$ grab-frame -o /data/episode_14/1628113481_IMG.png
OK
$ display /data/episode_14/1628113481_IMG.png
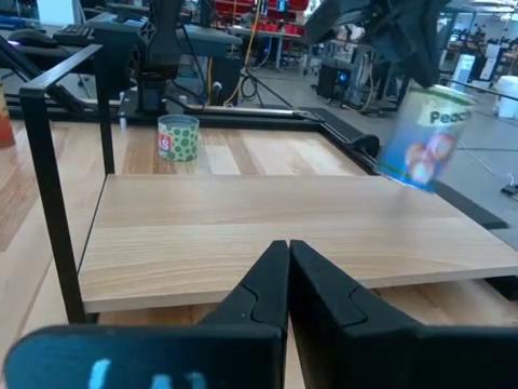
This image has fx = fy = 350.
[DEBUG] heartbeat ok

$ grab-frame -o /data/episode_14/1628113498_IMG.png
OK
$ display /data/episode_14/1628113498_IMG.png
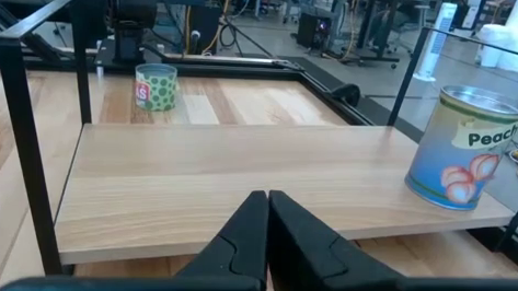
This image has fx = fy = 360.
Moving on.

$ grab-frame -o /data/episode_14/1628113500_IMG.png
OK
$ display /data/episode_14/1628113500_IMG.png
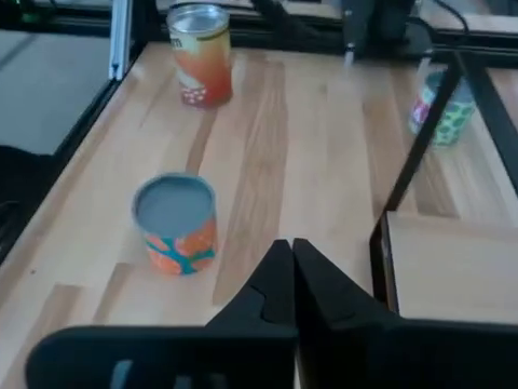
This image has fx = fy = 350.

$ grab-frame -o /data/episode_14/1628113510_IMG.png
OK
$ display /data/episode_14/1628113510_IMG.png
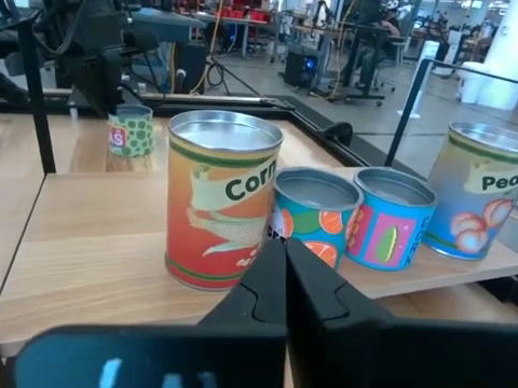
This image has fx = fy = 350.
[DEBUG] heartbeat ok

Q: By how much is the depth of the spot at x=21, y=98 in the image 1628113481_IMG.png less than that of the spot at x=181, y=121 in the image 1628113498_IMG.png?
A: 38.1 cm
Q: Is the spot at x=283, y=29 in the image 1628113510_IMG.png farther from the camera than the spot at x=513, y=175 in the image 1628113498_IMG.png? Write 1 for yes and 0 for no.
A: 1
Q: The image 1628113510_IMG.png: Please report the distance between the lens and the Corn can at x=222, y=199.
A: 19.6 cm
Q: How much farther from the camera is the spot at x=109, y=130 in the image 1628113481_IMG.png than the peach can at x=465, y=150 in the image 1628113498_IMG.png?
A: 5.3 cm
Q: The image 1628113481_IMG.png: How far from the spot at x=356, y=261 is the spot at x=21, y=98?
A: 26.8 cm
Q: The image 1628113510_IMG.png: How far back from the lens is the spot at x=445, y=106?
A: 498.7 cm
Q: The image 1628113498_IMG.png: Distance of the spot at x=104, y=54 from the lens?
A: 70.6 cm
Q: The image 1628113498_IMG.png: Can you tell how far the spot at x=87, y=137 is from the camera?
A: 35.8 cm
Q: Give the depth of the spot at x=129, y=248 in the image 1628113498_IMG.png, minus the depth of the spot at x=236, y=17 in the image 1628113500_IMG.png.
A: -32.7 cm
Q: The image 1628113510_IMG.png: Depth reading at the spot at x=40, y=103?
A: 29.9 cm
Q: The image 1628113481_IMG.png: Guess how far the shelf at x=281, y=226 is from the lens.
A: 34.4 cm
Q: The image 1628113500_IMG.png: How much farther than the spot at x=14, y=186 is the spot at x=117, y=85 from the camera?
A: 12.5 cm
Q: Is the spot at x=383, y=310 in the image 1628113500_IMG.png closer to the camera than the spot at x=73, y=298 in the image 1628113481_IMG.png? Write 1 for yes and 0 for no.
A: 1
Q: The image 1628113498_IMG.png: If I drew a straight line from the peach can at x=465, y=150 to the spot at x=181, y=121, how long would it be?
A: 37.4 cm
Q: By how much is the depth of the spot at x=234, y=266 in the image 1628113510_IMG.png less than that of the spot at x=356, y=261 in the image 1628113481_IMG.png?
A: 8.5 cm
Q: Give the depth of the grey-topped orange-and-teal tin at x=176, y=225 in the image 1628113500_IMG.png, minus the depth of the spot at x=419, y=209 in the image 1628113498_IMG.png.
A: -8.3 cm
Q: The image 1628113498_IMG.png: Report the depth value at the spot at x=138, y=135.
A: 37.7 cm
